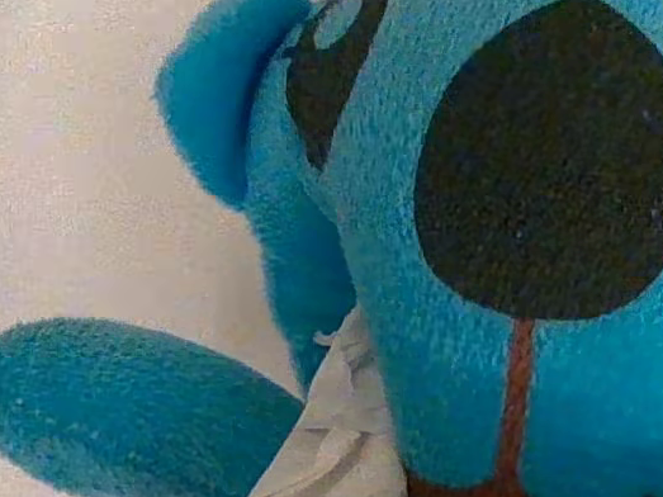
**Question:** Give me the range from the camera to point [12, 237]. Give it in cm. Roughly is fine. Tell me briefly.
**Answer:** The camera is separated from point [12, 237] by 25 centimeters.

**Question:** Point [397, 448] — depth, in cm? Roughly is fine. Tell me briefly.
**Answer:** Point [397, 448] appears at a camera distance of 9 centimeters.

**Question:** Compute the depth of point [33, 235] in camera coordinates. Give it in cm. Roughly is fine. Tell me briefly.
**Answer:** From the viewpoint of this photo, point [33, 235] is 25 centimeters away.

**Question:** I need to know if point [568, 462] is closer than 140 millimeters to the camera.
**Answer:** yes

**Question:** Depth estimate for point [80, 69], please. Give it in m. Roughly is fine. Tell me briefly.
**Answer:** Looking through the camera, point [80, 69] is about 0.26 meters away.

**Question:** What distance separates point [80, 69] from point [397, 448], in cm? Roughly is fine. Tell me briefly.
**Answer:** The actual distance between point [80, 69] and point [397, 448] is close to 20 centimeters.

